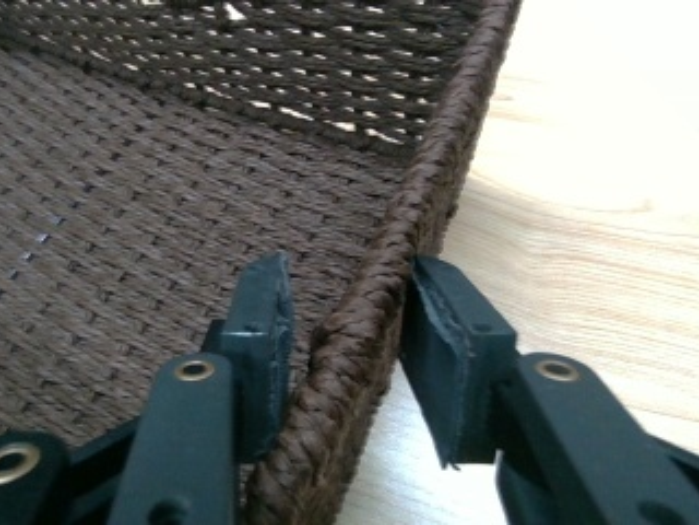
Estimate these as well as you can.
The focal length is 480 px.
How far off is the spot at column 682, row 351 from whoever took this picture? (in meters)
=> 0.203 m
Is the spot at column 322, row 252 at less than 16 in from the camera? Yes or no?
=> yes
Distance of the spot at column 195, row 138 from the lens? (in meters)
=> 0.255 m
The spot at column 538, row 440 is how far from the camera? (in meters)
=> 0.063 m
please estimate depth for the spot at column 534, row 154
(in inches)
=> 10.2 in
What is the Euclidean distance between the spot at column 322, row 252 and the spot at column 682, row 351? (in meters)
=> 0.152 m
